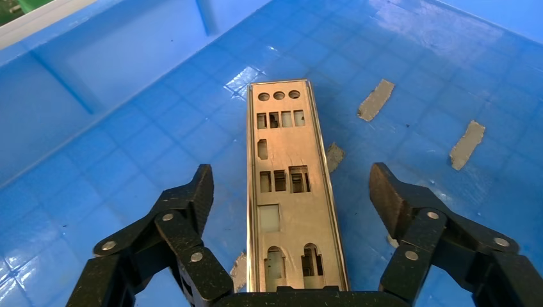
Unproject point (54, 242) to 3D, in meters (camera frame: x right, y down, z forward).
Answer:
(-0.140, 0.055, 0.178)

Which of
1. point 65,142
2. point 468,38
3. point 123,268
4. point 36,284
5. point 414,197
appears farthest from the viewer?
point 468,38

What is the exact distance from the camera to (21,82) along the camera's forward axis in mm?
172

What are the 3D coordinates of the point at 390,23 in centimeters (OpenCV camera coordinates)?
(11.5, -13.0, 26.9)

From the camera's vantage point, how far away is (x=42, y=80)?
0.180 meters

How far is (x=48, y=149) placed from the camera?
0.680 feet

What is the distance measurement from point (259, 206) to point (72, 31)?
0.535ft

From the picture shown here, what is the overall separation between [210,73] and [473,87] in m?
0.221

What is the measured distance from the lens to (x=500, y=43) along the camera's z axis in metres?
0.251

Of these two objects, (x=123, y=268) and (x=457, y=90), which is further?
(x=457, y=90)

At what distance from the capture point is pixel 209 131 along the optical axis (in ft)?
0.705

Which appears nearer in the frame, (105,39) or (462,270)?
(462,270)

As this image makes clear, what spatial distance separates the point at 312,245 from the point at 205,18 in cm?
21.0

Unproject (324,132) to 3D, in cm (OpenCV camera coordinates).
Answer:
(3.9, -1.8, 21.1)

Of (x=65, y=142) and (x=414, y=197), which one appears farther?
(x=65, y=142)

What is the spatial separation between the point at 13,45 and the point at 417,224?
0.235 metres

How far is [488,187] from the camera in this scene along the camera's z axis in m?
0.184

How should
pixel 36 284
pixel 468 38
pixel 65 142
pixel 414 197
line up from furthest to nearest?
pixel 468 38
pixel 65 142
pixel 36 284
pixel 414 197

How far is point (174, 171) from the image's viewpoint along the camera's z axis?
19.9 cm

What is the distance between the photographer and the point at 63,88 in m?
0.192

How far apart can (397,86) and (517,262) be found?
0.174 m

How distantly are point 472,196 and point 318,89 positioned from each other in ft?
0.439

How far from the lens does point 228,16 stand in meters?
0.262
